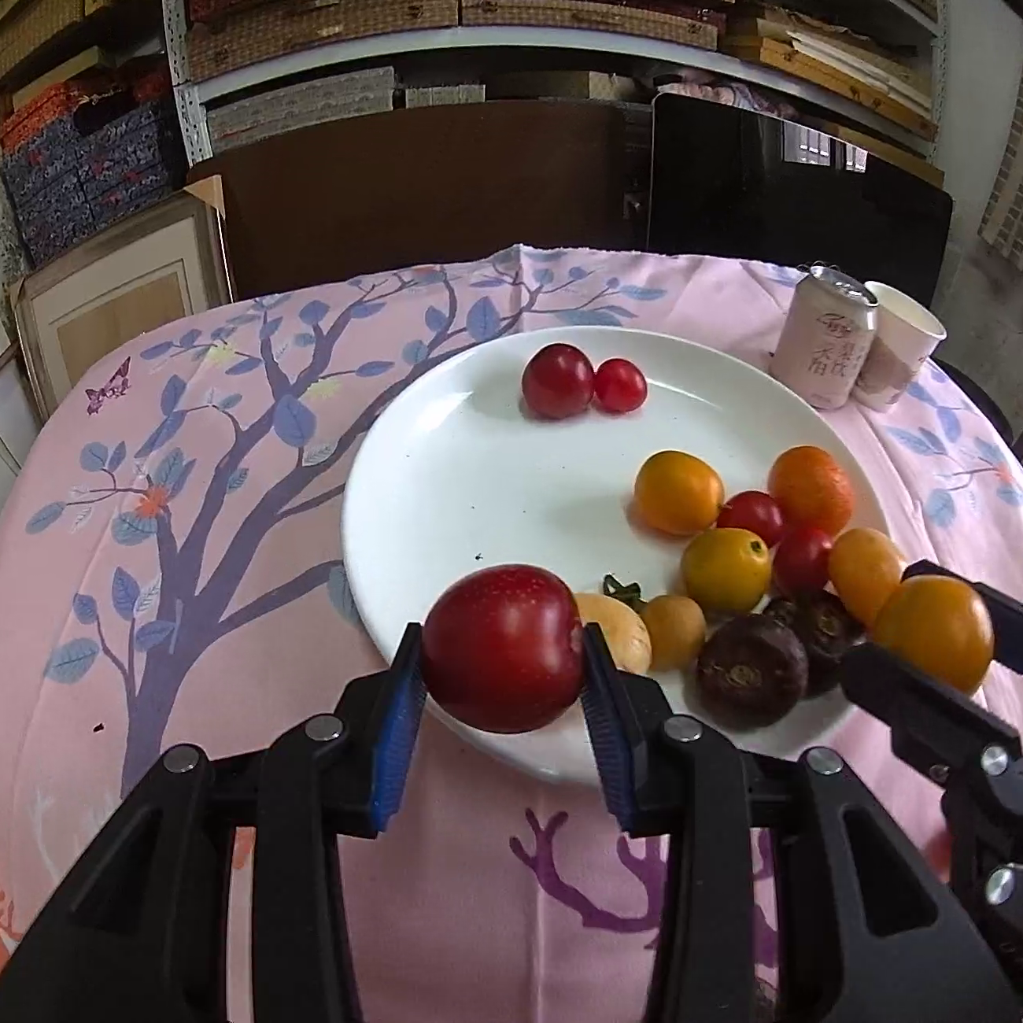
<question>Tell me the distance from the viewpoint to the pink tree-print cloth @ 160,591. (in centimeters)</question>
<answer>approx. 20.3 cm</answer>
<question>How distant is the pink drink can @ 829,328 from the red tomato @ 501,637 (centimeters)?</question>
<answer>approx. 29.4 cm</answer>
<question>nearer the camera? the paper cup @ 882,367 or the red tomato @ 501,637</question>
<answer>the red tomato</answer>
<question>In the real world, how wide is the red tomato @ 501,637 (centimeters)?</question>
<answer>approx. 3.4 cm</answer>
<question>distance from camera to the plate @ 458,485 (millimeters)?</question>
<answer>approx. 233 mm</answer>
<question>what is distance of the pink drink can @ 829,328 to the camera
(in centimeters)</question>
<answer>approx. 24.0 cm</answer>
